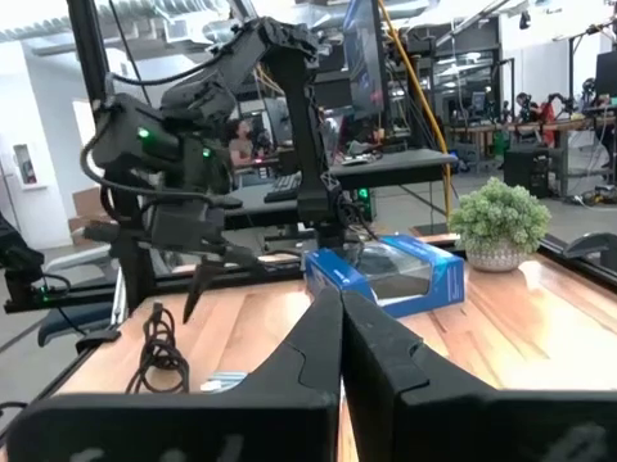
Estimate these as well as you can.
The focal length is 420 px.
Is the spot at x=531, y=352 more distant from the camera than 0.3 metres? Write 1 for yes and 0 for no.

1

From the camera, how far is the spot at x=98, y=286? Tell me briefly.

0.828 metres, roughly.

How do the spot at x=54, y=306 and the spot at x=300, y=58 compare, which is closer to the camera? Tell me briefly.

The spot at x=300, y=58.

depth check: the spot at x=282, y=199 vs the spot at x=287, y=347, which is farther
Tell me briefly.

the spot at x=282, y=199

Could you tell me how far apart the spot at x=287, y=347 and the spot at x=531, y=352 really are? Tell me briefly.

0.471 metres

Looking at this photo, what's the depth of the spot at x=41, y=114? Tell me briefly.

Depth: 4.883 metres.

Straight-line distance, the spot at x=54, y=306 to the spot at x=41, y=114? Tell me briefly.

Just about 5.106 metres.

